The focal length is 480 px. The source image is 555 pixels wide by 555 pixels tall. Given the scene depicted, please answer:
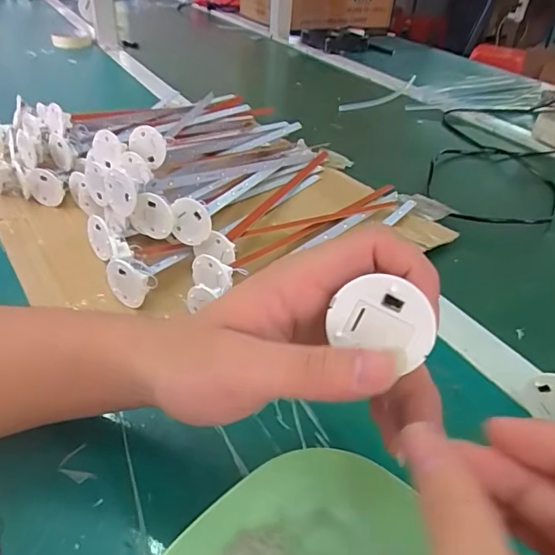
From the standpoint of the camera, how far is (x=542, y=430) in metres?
0.140

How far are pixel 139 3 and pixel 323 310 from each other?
207.5 cm

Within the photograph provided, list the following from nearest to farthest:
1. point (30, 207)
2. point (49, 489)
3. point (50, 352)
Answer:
point (50, 352) < point (49, 489) < point (30, 207)

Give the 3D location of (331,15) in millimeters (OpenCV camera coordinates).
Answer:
(152, -730, 1330)

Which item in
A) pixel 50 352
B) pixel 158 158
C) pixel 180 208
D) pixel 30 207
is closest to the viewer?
pixel 50 352

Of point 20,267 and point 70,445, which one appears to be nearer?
point 70,445

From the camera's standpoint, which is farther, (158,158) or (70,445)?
(158,158)

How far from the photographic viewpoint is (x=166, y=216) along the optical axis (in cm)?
38.8

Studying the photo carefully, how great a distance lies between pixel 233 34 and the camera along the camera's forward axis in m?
1.414

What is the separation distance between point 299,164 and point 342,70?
2.017 ft

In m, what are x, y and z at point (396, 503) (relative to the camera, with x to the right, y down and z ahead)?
(0.060, 0.113, 0.238)

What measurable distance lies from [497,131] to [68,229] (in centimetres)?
70.8

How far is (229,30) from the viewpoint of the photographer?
4.705 feet

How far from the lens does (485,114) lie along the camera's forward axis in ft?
2.803

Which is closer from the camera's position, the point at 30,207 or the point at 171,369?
the point at 171,369

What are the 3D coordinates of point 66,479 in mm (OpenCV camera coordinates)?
(-115, 110, 259)

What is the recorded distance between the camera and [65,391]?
22.6cm

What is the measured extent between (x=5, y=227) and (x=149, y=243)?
158mm

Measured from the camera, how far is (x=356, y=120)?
810mm

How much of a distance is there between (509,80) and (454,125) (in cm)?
32.2

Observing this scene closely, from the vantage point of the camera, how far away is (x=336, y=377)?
0.160 meters

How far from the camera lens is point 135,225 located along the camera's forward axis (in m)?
0.427

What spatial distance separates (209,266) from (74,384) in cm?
15.6
